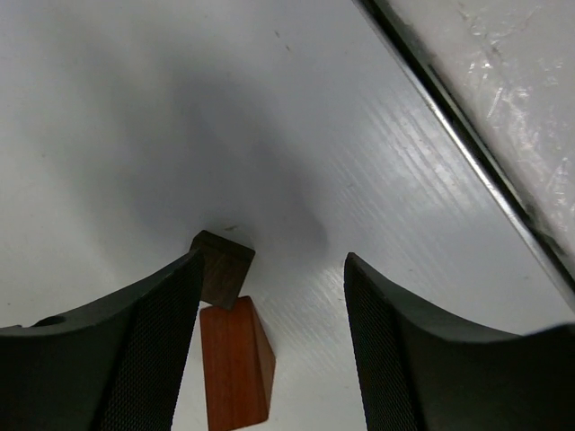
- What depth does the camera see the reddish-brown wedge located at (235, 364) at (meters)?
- Maybe 0.171 m.
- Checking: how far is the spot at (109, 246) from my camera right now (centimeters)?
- The depth is 18.4 cm.
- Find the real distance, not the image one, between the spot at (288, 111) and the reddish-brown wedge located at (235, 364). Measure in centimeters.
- I'd say 12.4 cm.
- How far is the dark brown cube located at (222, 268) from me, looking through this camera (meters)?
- Estimated at 0.168 m.
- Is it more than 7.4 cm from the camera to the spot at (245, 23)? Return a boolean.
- True
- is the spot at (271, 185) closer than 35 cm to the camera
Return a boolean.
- True
